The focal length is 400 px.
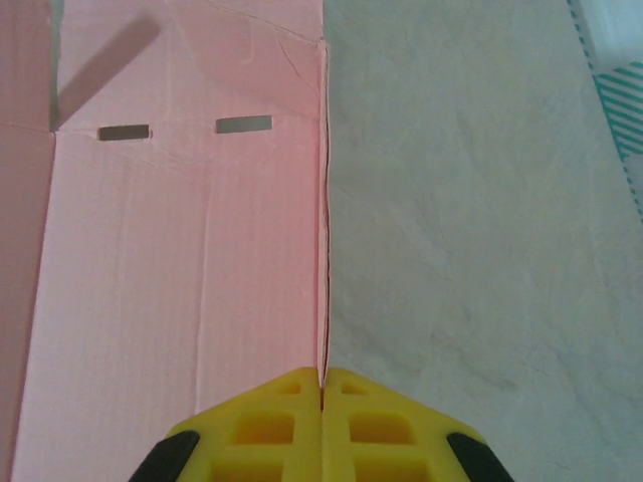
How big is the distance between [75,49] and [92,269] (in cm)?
8.3

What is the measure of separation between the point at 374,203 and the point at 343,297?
5.6 cm

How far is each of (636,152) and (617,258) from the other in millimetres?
112

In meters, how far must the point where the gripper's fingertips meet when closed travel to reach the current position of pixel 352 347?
0.120

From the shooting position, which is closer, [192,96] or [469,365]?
[192,96]

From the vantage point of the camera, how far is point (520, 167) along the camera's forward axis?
0.291 meters

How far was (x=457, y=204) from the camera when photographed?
0.837 feet

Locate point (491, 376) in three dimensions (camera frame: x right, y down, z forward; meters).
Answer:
(0.119, 0.091, 0.266)

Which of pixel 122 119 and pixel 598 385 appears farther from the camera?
pixel 598 385

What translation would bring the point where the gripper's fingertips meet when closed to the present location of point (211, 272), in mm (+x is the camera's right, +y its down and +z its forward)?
(-45, -23, 69)

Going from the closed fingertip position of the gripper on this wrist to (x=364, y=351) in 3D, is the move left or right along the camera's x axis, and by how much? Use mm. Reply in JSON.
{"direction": "right", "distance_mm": 24}

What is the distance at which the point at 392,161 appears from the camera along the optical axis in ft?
0.750

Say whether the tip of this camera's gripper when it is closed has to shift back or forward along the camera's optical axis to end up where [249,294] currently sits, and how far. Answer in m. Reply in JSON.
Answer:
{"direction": "forward", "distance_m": 0.073}

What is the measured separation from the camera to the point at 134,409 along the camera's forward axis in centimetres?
14.7

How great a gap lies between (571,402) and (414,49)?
295mm

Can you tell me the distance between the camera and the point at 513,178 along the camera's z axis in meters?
0.286

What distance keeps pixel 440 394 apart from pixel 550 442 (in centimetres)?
13.0

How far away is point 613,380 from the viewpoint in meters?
0.348

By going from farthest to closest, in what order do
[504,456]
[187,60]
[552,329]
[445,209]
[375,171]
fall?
[552,329] > [504,456] > [445,209] > [375,171] > [187,60]

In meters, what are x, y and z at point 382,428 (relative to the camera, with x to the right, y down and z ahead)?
(0.012, 0.034, 0.072)

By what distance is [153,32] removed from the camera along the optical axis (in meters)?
0.156

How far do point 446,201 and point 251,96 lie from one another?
0.141 metres

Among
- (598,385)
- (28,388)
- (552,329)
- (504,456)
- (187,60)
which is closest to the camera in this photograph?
(28,388)

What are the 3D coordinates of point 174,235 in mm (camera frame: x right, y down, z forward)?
(-57, -3, 158)

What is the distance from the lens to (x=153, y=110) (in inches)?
6.14

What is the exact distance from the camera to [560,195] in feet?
1.038

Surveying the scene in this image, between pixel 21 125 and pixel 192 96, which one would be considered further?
pixel 192 96
